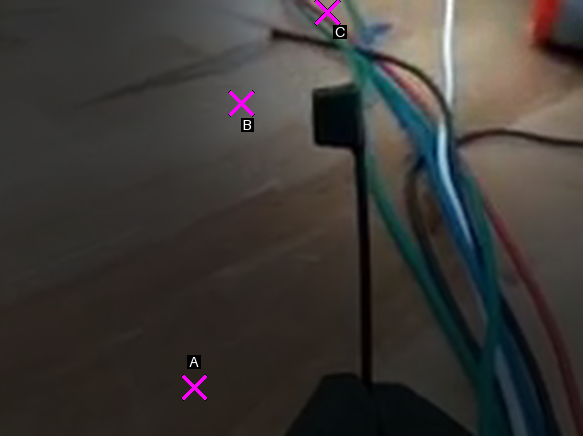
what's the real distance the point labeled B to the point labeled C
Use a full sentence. The direct distance between the point labeled B and the point labeled C works out to 109 mm.
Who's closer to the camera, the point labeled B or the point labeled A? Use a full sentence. Of the point labeled B and the point labeled A, the one in front from the camera's view is the point labeled A.
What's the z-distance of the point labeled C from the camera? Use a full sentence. Along the camera's viewing axis, the point labeled C is 349 mm out.
